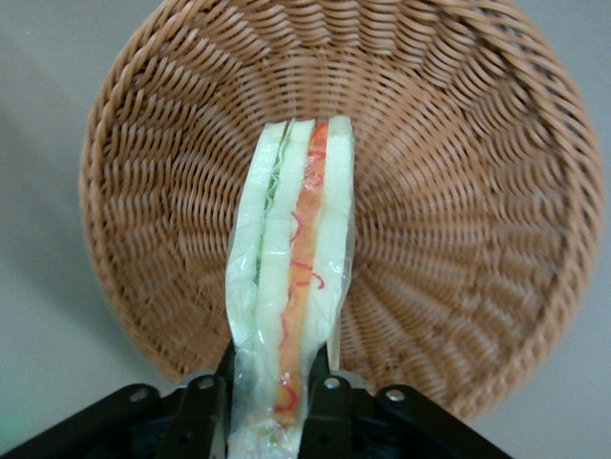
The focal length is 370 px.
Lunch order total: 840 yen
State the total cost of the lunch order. 840 yen
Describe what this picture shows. A black gripper holds a wrapped sandwich over a round woven basket on a plain grey surface.
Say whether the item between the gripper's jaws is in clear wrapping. Yes, it is.
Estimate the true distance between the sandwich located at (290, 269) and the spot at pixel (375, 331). approx. 140 mm
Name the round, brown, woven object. It is a wicker basket.
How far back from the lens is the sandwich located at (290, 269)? approx. 153 mm
